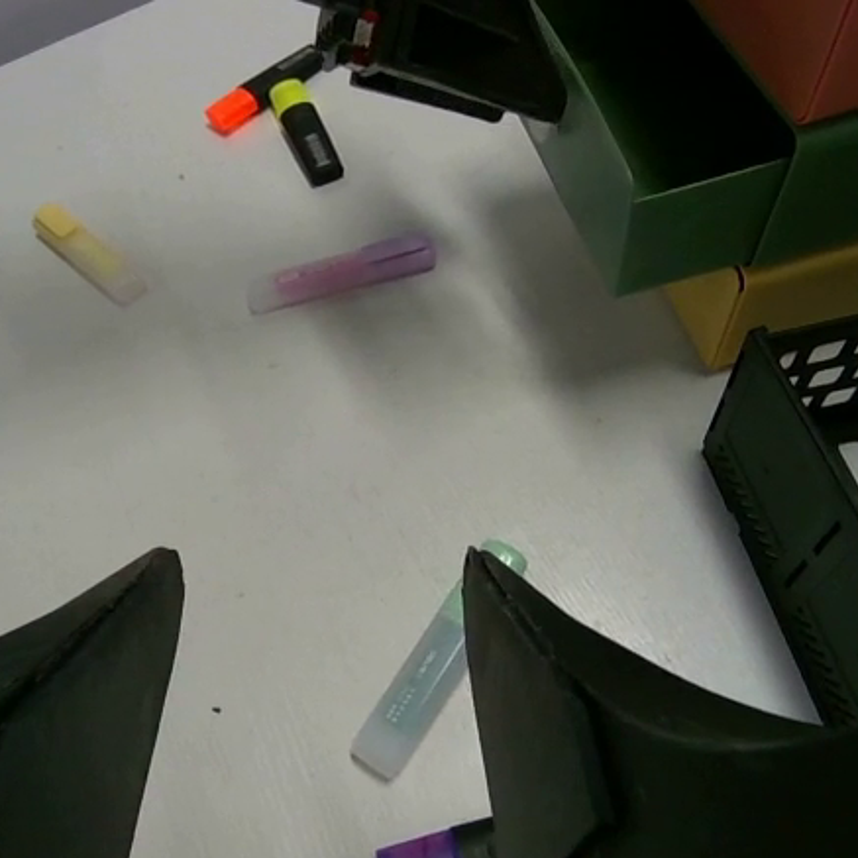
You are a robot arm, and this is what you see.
Should the hand be moved left or right to match up with the yellow bottom drawer located at x=825, y=295?
right
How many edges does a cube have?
A cube has twelve edges.
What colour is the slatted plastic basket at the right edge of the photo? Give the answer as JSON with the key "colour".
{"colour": "black"}
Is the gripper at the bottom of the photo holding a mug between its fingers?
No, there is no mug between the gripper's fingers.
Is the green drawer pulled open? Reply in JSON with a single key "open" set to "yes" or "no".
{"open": "yes"}
